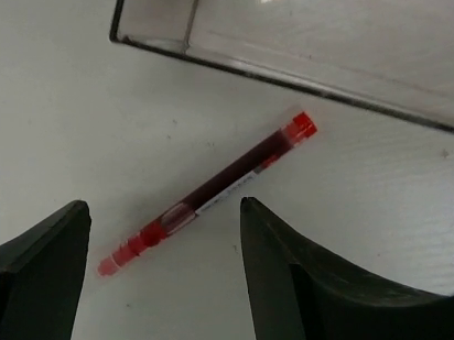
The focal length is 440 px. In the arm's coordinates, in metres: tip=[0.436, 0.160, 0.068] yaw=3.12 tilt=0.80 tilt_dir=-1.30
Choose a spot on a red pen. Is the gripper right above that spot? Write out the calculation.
Red pen: pixel (283, 140)
Spot straight below the gripper: (192, 187)
Gap right in the image ≈ 0.038 m
Gap up in the image ≈ 0.021 m
Image right, in the arm's axes = (cos(yaw), sin(yaw)) = (cos(3.12), sin(3.12)) = (-1.000, 0.022)
Image up, in the arm's axes = (-sin(yaw), cos(yaw)) = (-0.022, -1.000)
Move = gap right × image right + gap up × image up = 0.038 × (-1.000, 0.022) + 0.021 × (-0.022, -1.000) = (-0.038, -0.020) m
Target = tip + move = (0.436, 0.160) + (-0.038, -0.020) = (0.398, 0.140) m
Length of the move = √((-0.038)² + (-0.020)²) = 0.043 m
Lined up (within 0.02 m)? 0.043 ≥ 0.02, so no
